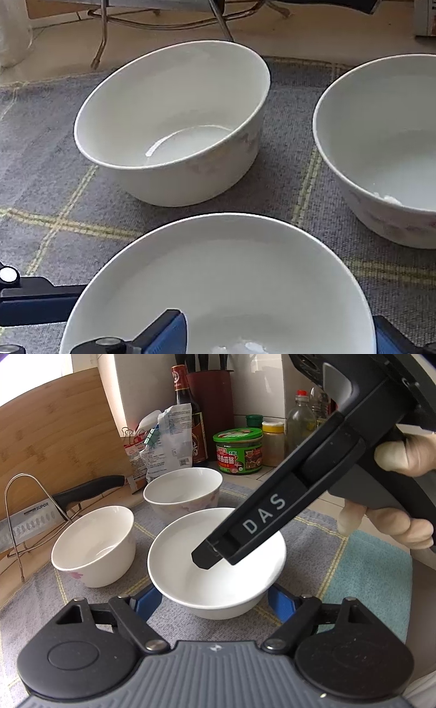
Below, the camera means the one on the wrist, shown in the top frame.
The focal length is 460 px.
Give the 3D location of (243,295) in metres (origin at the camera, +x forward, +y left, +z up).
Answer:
(0.168, -0.009, -0.044)

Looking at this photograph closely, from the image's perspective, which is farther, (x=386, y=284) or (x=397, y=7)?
(x=397, y=7)

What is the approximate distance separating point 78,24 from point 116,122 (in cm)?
29.3

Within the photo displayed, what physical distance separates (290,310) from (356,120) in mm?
117

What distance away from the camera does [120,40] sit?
448 millimetres

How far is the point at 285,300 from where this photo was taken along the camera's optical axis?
15.9cm

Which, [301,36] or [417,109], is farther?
[301,36]

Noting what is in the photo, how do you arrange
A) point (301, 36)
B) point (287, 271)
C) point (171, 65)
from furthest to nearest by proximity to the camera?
point (301, 36) > point (171, 65) > point (287, 271)

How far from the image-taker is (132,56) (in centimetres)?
40.9

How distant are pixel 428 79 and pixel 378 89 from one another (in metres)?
0.029

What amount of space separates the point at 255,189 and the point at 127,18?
313mm

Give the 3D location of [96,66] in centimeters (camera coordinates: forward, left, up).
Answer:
(41.0, 11.3, 10.2)

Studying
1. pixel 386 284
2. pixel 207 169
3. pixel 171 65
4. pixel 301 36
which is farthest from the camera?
pixel 301 36

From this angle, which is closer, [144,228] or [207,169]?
[207,169]

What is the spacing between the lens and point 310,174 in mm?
259

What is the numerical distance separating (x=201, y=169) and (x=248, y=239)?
0.212 feet

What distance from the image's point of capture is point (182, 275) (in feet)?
0.560

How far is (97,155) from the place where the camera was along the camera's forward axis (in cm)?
25.2

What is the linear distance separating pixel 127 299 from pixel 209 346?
3.6cm

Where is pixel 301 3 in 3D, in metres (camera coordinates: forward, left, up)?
(0.298, -0.054, 0.120)

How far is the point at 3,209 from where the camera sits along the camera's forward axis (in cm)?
31.2

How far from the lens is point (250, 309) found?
167 millimetres

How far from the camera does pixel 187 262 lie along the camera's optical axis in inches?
6.71
